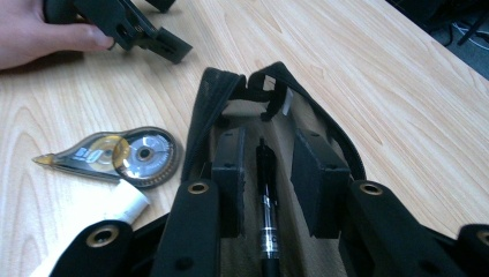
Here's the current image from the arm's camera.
Q1. How long would the correction tape roller @ 132,154 be if I held it up to a ruler, in centimetres? Use a full sentence.
A1. Taking its longest dimension, the correction tape roller @ 132,154 measures about 10.4 cm.

Q2. Which would the camera see as farther away: the black pen @ 265,212 or the case @ 202,115? Use a full sentence.
A2. Ranking the black pen @ 265,212 and the case @ 202,115 by depth, the farther comes out as the black pen.

Q3. Can you measure the correction tape roller @ 132,154 to the black pen @ 265,212, in centimetres? Use a full sentence.
A3. In the real scene, the correction tape roller @ 132,154 and the black pen @ 265,212 are separated by 11.0 cm, point to point.

